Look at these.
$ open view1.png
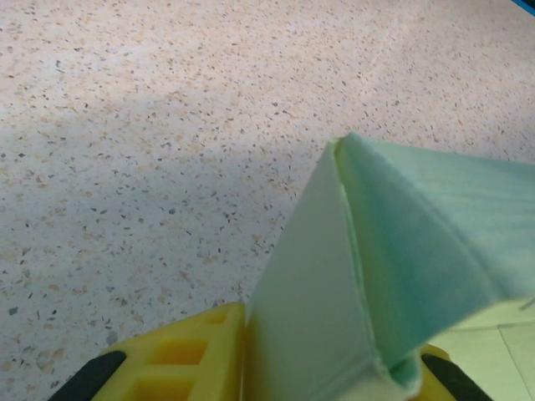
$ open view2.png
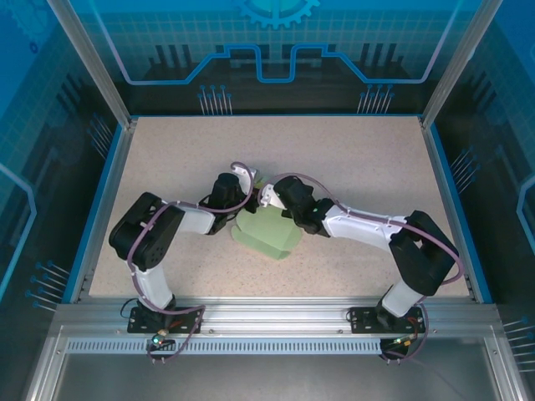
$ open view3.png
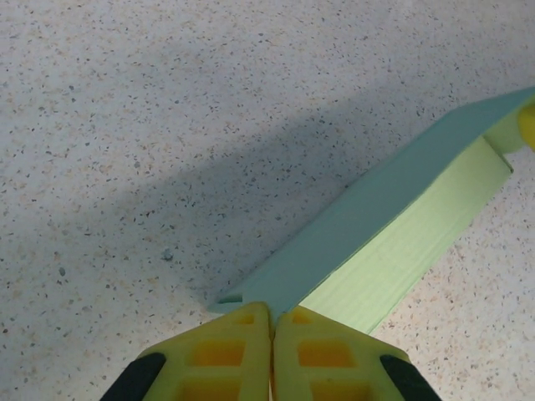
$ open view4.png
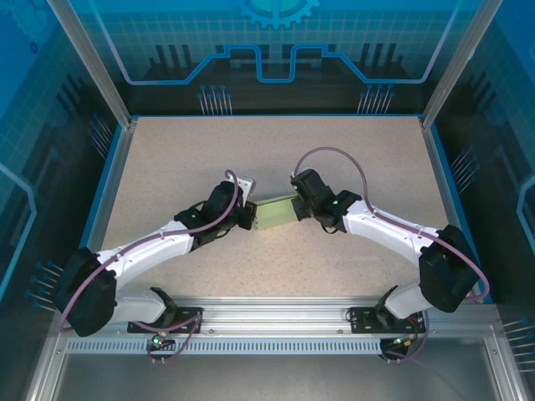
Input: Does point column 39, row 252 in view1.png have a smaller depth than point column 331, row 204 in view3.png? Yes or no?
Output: yes
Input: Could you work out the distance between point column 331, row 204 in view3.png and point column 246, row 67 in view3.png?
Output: 14.2 cm
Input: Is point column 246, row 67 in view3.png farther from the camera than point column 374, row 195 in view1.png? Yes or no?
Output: yes
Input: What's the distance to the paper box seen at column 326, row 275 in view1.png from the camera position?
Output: 6.7 cm
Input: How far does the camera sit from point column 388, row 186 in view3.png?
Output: 13.8 cm
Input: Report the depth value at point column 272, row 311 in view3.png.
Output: 8.3 cm
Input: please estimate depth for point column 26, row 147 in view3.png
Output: 22.7 cm
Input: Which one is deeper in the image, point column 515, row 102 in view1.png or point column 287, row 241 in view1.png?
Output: point column 515, row 102 in view1.png
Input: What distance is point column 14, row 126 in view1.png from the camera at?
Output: 17.0 cm
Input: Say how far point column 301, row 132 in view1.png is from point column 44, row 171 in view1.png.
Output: 15.0 cm
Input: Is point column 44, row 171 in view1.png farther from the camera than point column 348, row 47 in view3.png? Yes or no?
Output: no
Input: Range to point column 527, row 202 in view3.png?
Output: 28.9 cm
